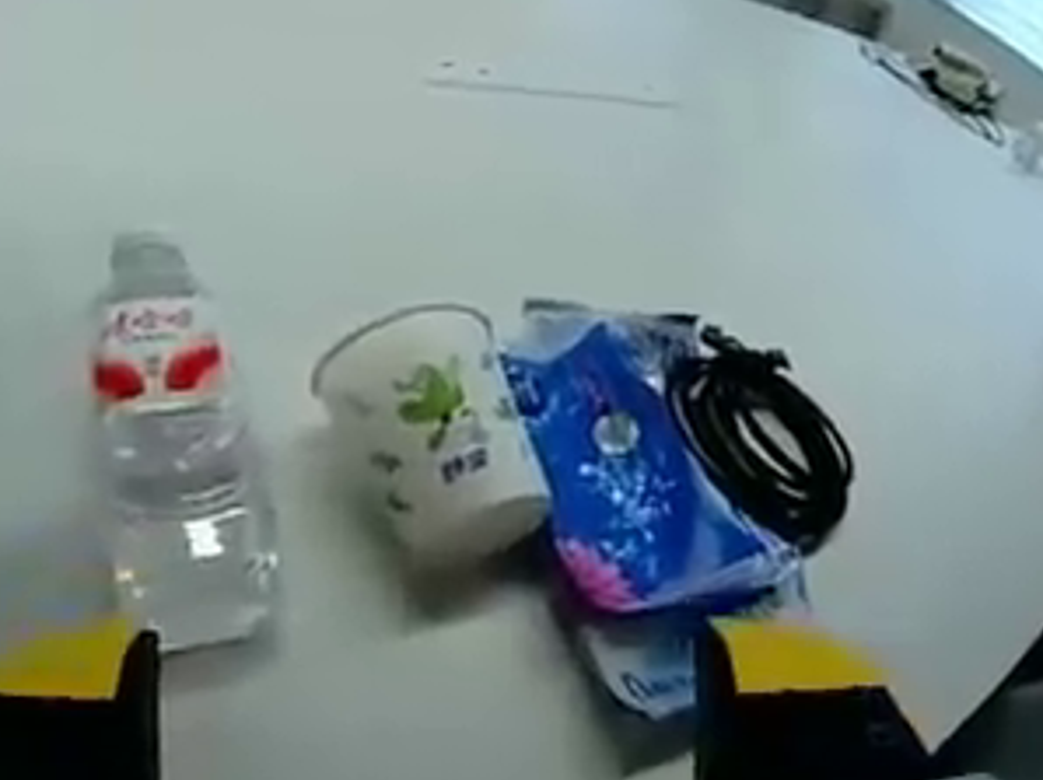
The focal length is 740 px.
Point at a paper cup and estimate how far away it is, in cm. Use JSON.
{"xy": [411, 386], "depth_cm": 24.8}
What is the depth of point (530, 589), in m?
0.261
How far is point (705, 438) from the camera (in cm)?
31.6
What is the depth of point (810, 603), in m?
0.278
